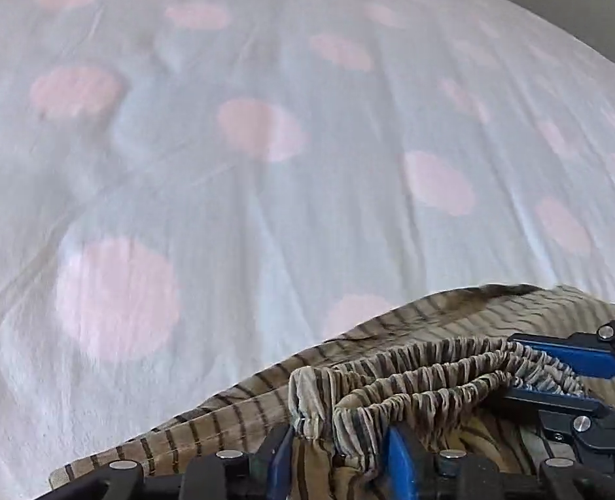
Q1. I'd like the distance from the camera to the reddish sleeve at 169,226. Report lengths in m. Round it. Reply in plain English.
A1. I don't see the reddish sleeve anywhere in the frame.

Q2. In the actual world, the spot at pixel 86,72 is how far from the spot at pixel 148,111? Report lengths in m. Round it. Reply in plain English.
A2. Around 0.07 metres.

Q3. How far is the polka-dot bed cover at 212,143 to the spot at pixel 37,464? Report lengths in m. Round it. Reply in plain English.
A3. My estimate is 0.22 metres.

